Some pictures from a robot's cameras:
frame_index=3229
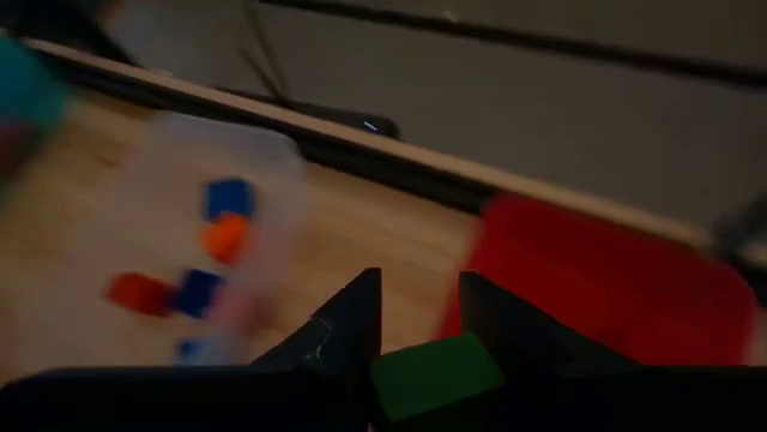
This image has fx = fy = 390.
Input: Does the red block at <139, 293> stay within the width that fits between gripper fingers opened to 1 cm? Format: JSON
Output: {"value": false}
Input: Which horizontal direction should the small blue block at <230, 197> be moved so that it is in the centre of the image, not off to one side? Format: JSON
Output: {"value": "right"}
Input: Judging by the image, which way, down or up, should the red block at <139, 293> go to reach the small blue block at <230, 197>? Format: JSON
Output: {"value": "up"}
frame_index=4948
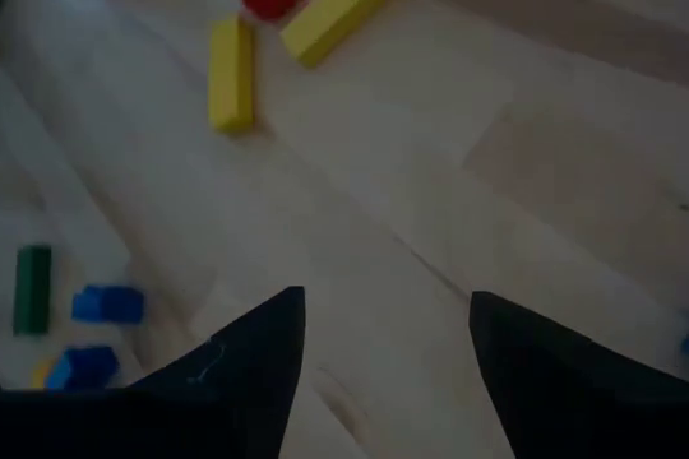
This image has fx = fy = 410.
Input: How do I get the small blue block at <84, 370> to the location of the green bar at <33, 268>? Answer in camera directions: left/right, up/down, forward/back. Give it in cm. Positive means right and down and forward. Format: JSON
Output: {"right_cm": -8.7, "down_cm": -6.3, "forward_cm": 6.7}
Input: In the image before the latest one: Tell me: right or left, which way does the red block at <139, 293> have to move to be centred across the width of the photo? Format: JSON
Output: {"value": "right"}
